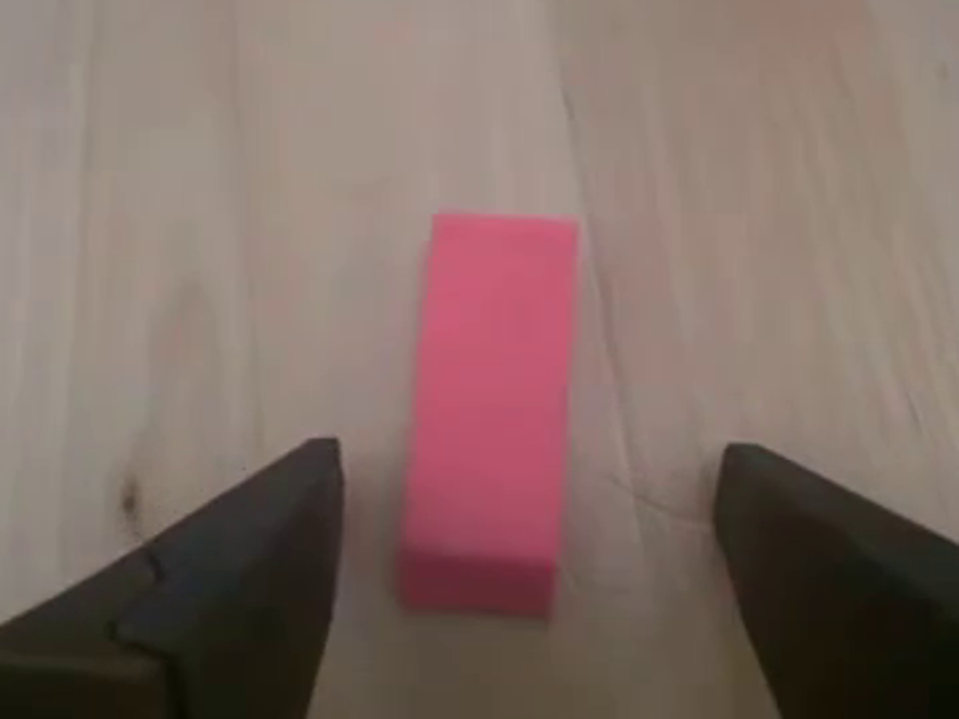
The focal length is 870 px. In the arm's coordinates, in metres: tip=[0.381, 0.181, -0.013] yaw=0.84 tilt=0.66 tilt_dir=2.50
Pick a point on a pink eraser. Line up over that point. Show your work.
Pink eraser: pixel (495, 450)
Spot straight below the gripper: (539, 497)
Gap right in the picture: about -0.006 m
Gap up in the picture: about 0.004 m
Picture right, in the arm's axes = (cos(yaw), sin(yaw)) = (cos(0.84), sin(0.84)) = (0.667, 0.745)
Picture up, in the arm's axes = (-sin(yaw), cos(yaw)) = (-0.745, 0.667)
Move = gap right * picture right + gap up * picture up = -0.006 * (0.667, 0.745) + 0.004 * (-0.745, 0.667) = (-0.007, -0.002) m
Goal = tip + move = (0.381, 0.181) + (-0.007, -0.002) = (0.374, 0.179) m
Distance to move = sqrt((-0.007)^2 + (-0.002)^2) = 0.007 m
Lined up before the move (within 0.02 m)? 0.007 < 0.02, so yes
